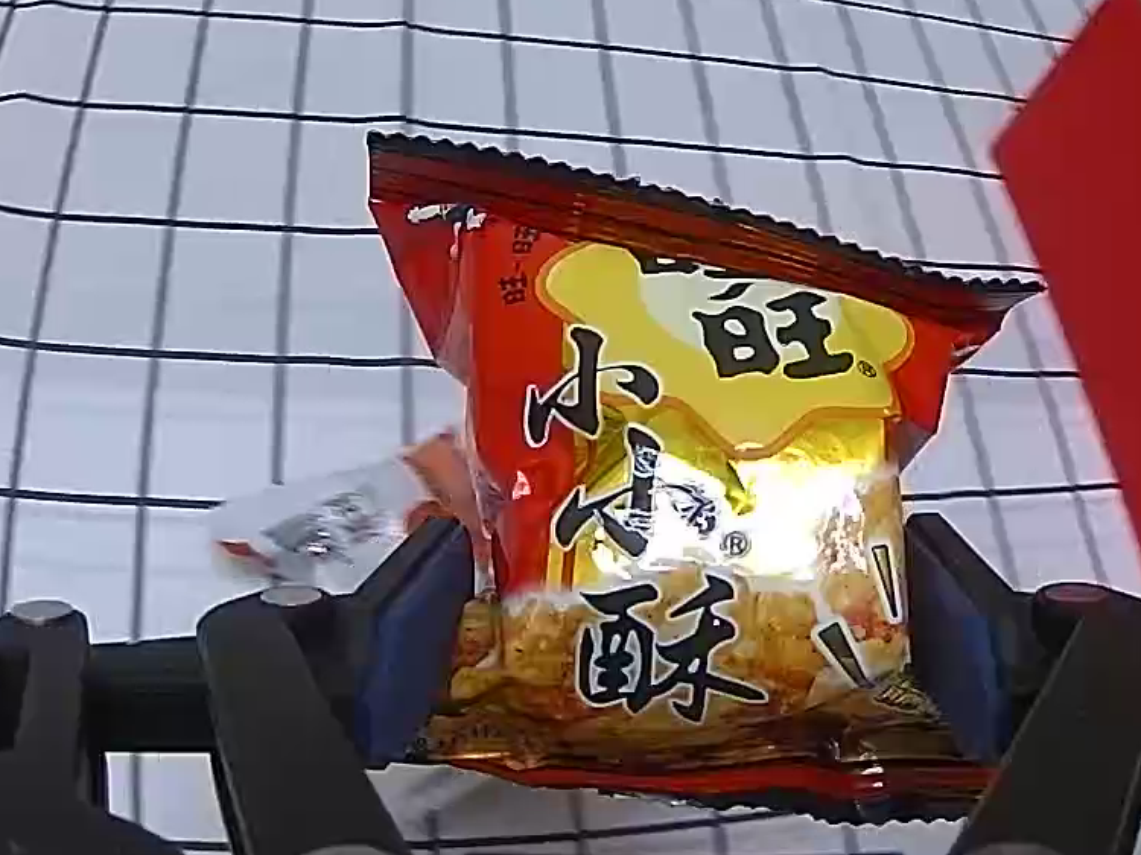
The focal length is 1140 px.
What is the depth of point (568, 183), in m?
0.156
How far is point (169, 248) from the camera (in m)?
0.330
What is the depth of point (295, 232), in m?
0.349
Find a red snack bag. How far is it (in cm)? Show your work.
Location: (699, 396)
Edge pixels: (637, 786), (704, 203)
Size in the image = √((704 − 637)² + (786 − 203)²) = 587 px
Real size ≈ 7.7 cm
Depth = focal length × real size ÷ size in the image = 1140 × 7.7 ÷ 587 = 15.0 cm
